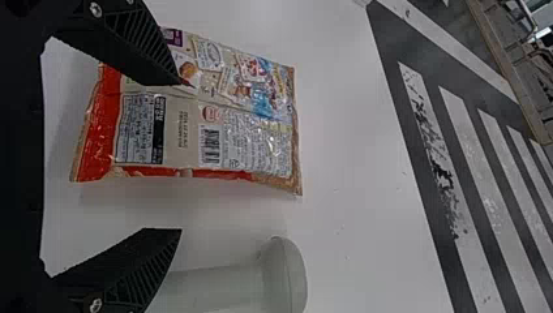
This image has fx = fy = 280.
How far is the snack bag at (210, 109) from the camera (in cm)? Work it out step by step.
Real size: about 20.7 cm
Edge pixels: (91, 103), (296, 114)
Size in the image = sqrt((296 - 91)^2 + (114 - 103)^2) = 205 px
Depth = focal length * real size / size in the image = 280 * 20.7 / 205 = 28.3 cm
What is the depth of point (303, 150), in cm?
38.3
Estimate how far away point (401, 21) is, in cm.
318.6
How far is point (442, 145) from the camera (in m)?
2.502
